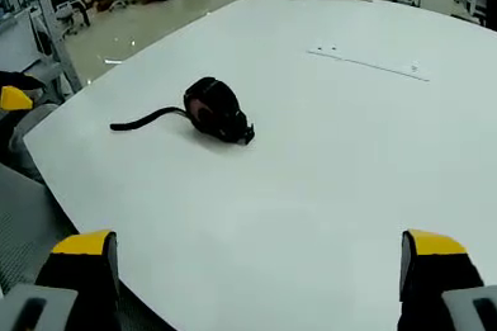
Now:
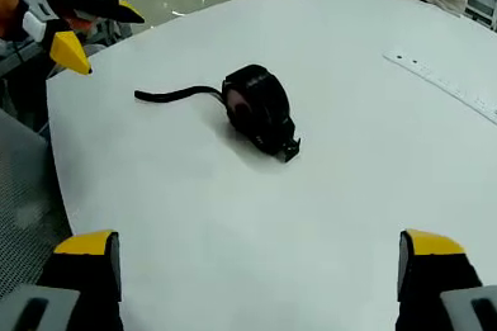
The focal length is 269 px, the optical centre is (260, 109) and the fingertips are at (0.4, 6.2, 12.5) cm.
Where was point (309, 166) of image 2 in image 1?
[268, 149]
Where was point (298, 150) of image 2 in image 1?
[253, 133]
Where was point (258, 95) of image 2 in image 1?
[213, 98]
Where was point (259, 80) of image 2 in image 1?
[211, 87]
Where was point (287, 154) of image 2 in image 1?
[246, 138]
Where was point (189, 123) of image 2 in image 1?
[161, 139]
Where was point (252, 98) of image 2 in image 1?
[210, 101]
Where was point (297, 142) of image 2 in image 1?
[251, 127]
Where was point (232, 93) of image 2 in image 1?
[193, 102]
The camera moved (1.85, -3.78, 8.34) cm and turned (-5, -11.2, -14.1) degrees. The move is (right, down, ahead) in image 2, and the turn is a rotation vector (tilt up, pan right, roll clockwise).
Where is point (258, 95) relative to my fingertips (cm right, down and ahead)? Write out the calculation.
Match in image 1: (213, 98)
Lens distortion: small
With the camera's turn undone = (213, 98) rotated by (5, 11.2, 14.1) degrees = (272, 70)
Shift in y = 70 - 95 = -25 px
Pixels from centre = 70 - 109 = -39 px
Depth = (focal length · move down - pixels from centre · move ahead) / shift = (269 · (-3.78) - (-39) · 8.34) / (-25) = (-1016.82 - (-325.26)) / (-25) = -691.56 / (-25) = 27.7 cm
Right of the camera = (x - centre x) · depth / focal length = (258 - 260) · 27.7 / 269 = -0.2 cm
Down from the camera = (y - centre y) · depth / focal length = (95 - 109) · 27.7 / 269 = -1.4 cm
From the fingertips = (right, down, depth) - fingertips = (-0.2, -1.4, 27.7) - (0.4, 6.2, 12.5) = (-0.6, -7.6, 15.2) cm
Is that point where the fingertips would close? no
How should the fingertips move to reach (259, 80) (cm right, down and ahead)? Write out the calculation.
Match in image 1: (211, 87)
Lens distortion: small
With the camera's turn undone = (211, 87) rotated by (5, 11.2, 14.1) degrees = (273, 59)
Shift in y = 59 - 80 = -21 px
Pixels from centre = 59 - 109 = -50 px
Depth = (focal length · move down - pixels from centre · move ahead) / shift = (269 · (-3.78) - (-50) · 8.34) / (-21) = (-1016.82 - (-417)) / (-21) = -599.82 / (-21) = 28.6 cm
Right of the camera = (x - centre x) · depth / focal length = (259 - 260) · 28.6 / 269 = -0.1 cm
Down from the camera = (y - centre y) · depth / focal length = (80 - 109) · 28.6 / 269 = -3.1 cm
From the fingertips = (right, down, depth) - fingertips = (-0.1, -3.1, 28.6) - (0.4, 6.2, 12.5) = (-0.5, -9.3, 16.1) cm
Is that point where the fingertips would close? no
